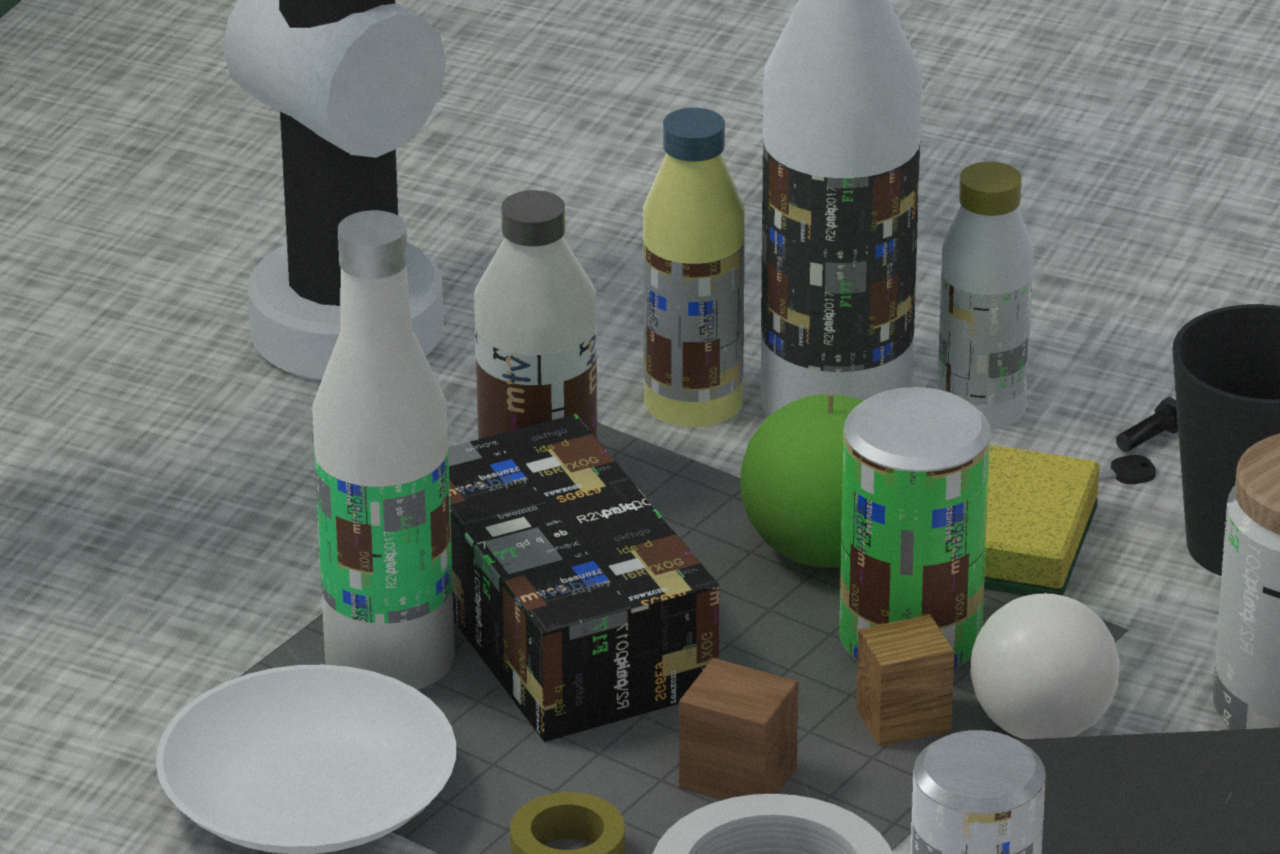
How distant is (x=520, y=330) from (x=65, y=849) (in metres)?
0.34

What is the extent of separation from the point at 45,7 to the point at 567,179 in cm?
36.1

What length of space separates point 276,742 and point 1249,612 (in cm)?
43.9

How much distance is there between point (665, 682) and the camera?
85.82 inches

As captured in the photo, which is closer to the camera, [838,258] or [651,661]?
[651,661]

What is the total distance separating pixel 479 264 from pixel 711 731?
47.3 cm

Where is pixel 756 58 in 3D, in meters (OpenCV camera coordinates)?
(0.066, -0.207, 2.700)

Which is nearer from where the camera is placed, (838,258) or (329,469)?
(329,469)

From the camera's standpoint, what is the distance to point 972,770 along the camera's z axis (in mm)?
1930

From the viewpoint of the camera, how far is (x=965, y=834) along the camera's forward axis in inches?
75.61

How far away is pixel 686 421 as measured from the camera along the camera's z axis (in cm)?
238.3

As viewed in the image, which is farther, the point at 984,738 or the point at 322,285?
the point at 322,285

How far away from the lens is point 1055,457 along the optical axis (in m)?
2.31

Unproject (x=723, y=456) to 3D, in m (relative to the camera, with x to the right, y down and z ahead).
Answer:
(0.041, 0.015, 2.363)

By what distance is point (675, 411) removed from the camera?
2.38 metres

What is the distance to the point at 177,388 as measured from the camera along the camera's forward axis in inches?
95.15

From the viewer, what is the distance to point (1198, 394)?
2.22 meters
